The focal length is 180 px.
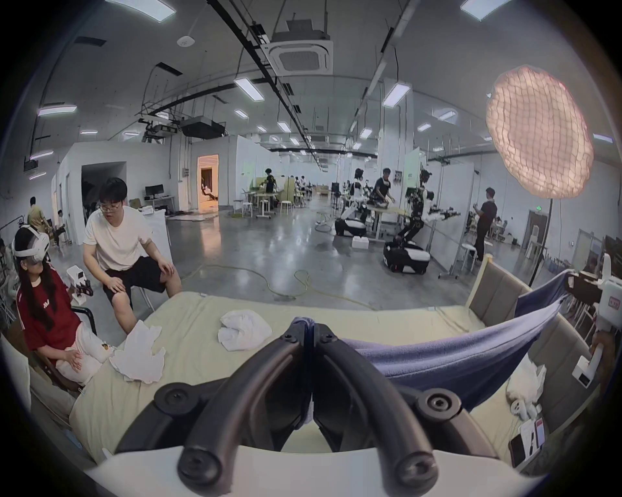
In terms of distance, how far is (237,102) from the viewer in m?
4.78

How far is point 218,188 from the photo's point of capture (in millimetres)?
6037

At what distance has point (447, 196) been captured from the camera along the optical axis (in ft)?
8.09

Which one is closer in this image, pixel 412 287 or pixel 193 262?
pixel 412 287

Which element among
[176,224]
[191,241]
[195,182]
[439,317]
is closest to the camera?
[439,317]

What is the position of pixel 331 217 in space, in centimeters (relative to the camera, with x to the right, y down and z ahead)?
(61.7, -99.1, 562.9)

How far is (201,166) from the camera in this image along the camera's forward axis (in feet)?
19.08

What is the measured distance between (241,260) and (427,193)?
108.80 inches

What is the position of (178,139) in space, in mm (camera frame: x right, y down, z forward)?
(-4912, -4053, 4778)

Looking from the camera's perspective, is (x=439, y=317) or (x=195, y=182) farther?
(x=195, y=182)

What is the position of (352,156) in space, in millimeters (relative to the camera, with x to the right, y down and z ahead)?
(1490, -3341, 5945)

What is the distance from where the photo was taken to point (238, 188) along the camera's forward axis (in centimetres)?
601.3

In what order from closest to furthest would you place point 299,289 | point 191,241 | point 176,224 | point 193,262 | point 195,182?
point 299,289 < point 193,262 < point 191,241 < point 176,224 < point 195,182

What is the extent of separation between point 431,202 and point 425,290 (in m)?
1.15

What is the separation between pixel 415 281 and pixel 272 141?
6.83 metres

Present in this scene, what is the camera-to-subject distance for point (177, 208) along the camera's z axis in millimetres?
5600

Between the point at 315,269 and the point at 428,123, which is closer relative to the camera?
the point at 315,269

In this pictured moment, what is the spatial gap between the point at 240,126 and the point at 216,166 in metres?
1.85

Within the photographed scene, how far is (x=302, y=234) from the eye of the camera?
398.6 cm

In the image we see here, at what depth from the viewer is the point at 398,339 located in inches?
29.63

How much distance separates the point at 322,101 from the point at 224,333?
23.409 ft

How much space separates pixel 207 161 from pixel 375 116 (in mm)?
6330

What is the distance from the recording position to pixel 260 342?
0.72m
